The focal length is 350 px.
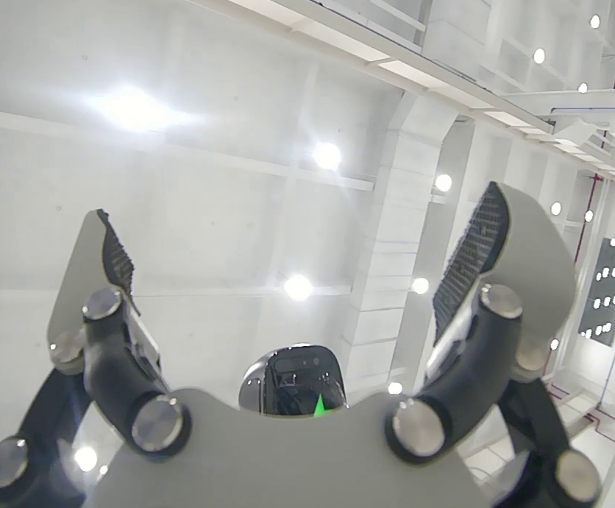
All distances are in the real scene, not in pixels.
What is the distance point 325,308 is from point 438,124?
183.8 centimetres

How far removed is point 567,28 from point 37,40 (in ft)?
19.298

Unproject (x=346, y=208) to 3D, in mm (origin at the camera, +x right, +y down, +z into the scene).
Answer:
(347, -403, 3042)

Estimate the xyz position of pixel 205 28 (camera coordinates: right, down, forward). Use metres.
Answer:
(-0.624, -1.410, 1.939)

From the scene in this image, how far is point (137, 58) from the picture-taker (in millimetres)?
1809

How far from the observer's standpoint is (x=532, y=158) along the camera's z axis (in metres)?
4.642

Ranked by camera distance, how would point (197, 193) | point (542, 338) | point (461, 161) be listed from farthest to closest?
point (461, 161) > point (197, 193) > point (542, 338)

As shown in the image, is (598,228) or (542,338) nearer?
(542,338)

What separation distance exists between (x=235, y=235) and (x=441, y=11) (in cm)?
228.1

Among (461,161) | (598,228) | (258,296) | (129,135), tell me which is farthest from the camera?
(598,228)

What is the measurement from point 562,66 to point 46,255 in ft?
19.759

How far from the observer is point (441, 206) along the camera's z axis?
153.25 inches

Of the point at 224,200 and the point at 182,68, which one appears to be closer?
the point at 182,68

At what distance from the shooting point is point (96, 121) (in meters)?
1.751

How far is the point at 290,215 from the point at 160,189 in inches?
39.32

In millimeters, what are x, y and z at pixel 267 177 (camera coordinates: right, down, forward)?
(-278, -570, 2550)

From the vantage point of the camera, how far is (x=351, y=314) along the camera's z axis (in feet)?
10.883

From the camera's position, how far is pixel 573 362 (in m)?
6.828

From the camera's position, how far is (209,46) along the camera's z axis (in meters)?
2.010

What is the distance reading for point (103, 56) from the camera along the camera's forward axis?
5.600 feet

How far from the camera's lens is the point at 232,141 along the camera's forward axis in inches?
90.51

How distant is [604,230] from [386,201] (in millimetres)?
5734
